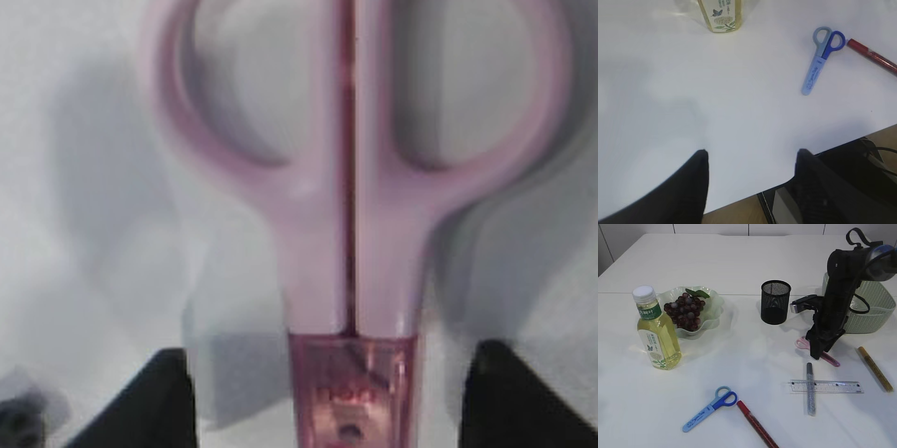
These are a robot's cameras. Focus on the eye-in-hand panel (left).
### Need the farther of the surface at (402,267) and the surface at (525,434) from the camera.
That would be the surface at (402,267).

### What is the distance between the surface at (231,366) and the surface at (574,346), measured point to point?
2.0 inches

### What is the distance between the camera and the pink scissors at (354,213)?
Its depth is about 4.3 inches.

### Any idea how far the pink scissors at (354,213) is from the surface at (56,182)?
Looks like 1.7 inches.

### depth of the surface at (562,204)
The surface at (562,204) sits about 4.2 inches away.

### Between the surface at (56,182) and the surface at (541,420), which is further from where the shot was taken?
The surface at (56,182), it's more distant.

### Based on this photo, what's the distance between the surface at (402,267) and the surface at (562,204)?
Looks like 0.9 inches.

